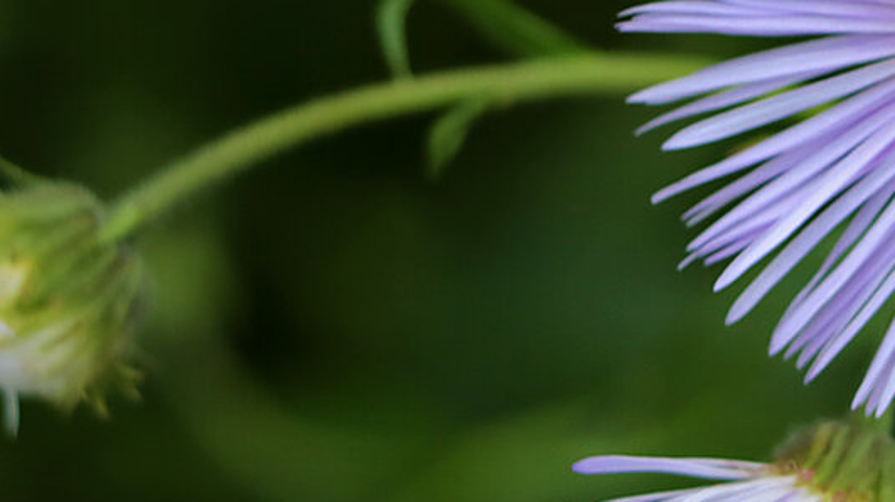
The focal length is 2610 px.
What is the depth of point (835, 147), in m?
0.126
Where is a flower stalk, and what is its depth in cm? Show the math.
Position in the image: (380, 108)
Edge pixels: (108, 211), (691, 58)
Apparent size = sqrt((691 - 108)^2 + (211 - 58)^2) = 603 px
Physical size: about 3.0 cm
Distance from the camera = focal length * physical size / apparent size = 2610 * 3.0 / 603 = 13.0 cm
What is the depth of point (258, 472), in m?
0.186
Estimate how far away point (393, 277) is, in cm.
19.7
